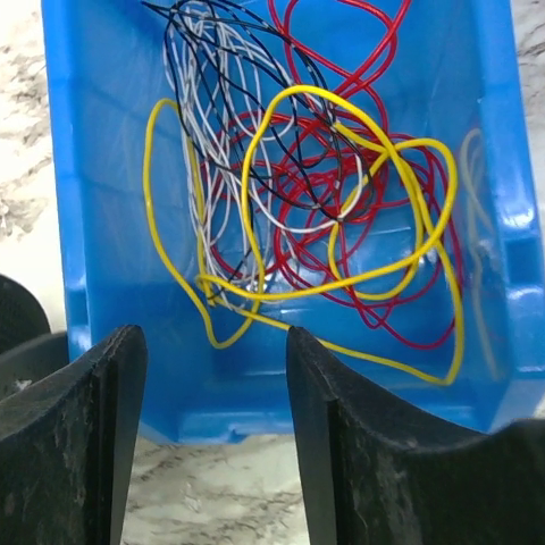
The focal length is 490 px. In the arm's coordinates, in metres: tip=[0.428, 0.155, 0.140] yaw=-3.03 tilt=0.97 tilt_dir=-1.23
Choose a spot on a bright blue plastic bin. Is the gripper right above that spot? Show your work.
Bright blue plastic bin: pixel (506, 227)
Where the gripper would land: (295, 322)
Error right in the image: about 0.082 m
Error up in the image: about 0.030 m
Image right, in the arm's axes = (cos(yaw), sin(yaw)) = (cos(-3.03), sin(-3.03)) = (-0.994, -0.111)
Image up, in the arm's axes = (-sin(yaw), cos(yaw)) = (0.111, -0.994)
Move = error right * image right + error up * image up = 0.082 * (-0.994, -0.111) + 0.030 * (0.111, -0.994) = (-0.078, -0.039) m
Goal = tip + move = (0.428, 0.155) + (-0.078, -0.039) = (0.350, 0.116) m
Length of the move = sqrt((-0.078)^2 + (-0.039)^2) = 0.087 m
Lined up (within 0.02 m)? 0.087 >= 0.02, so no
